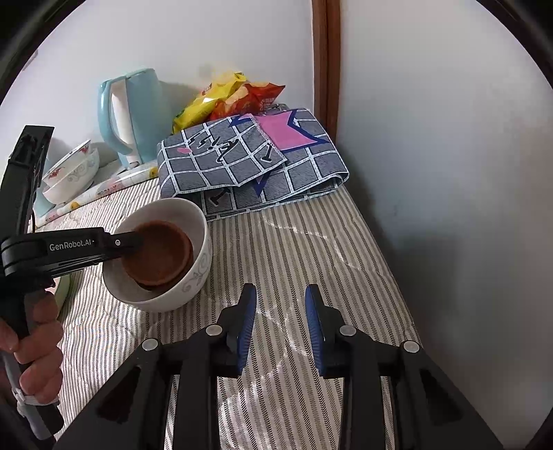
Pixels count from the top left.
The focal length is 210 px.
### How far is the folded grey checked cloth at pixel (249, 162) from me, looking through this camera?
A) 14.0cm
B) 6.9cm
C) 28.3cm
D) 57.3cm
C)

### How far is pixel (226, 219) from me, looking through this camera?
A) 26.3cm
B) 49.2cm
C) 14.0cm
A)

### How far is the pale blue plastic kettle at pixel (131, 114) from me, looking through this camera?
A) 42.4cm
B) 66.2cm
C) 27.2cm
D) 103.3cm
C)

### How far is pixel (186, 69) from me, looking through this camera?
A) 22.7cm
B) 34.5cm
B)

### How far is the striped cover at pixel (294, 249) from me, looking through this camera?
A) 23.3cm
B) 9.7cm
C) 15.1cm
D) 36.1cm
A)

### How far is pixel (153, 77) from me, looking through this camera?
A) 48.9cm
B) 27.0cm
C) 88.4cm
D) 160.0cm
B)

